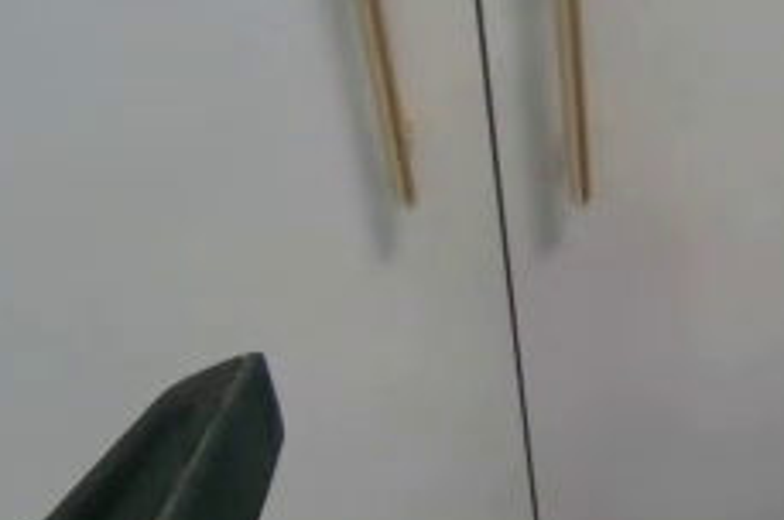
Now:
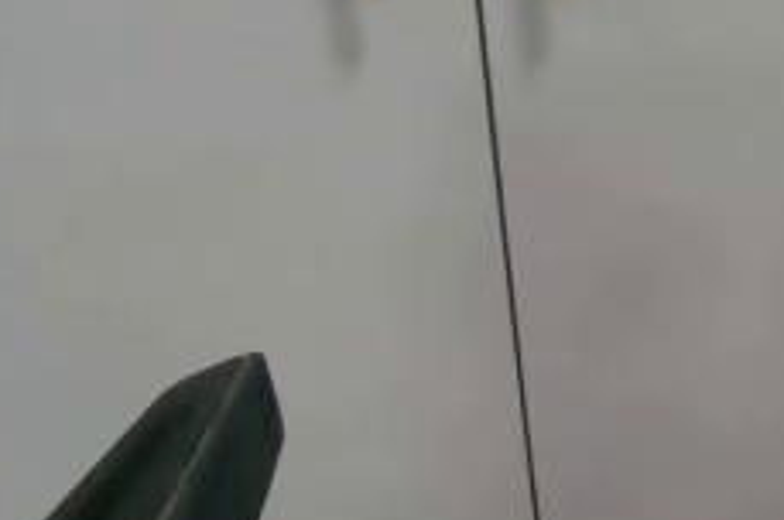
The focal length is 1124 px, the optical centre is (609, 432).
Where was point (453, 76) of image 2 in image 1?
[476, 261]
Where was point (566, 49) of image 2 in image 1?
[577, 240]
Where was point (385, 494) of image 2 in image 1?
out of view
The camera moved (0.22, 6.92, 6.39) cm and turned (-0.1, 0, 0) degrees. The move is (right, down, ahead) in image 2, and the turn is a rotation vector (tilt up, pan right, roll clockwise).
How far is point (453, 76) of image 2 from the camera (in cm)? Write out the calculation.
Same point in image 1: (476, 261)
Lens distortion: small
Corrected for the turn = (476, 261) rotated by (0.1, 0, 0) degrees = (476, 259)
Parallax in y = 259 - 76 = 183 px
Pixels from centre = 259 - 432 = -173 px
Depth = (focal length * move down - pixels from centre * move ahead) / parallax = (1124 * 6.92 - (-173) * 6.39) / 183 = (7778.08 - (-1105.47)) / 183 = 8883.55 / 183 = 48.5 cm
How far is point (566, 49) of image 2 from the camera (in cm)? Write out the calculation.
Same point in image 1: (577, 240)
Lens distortion: small
Corrected for the turn = (577, 240) rotated by (0.1, 0, 0) degrees = (577, 238)
Parallax in y = 238 - 49 = 189 px
Pixels from centre = 238 - 432 = -194 px
Depth = (focal length * move down - pixels from centre * move ahead) / parallax = (1124 * 6.92 - (-194) * 6.39) / 189 = (7778.08 - (-1239.66)) / 189 = 9017.74 / 189 = 47.7 cm
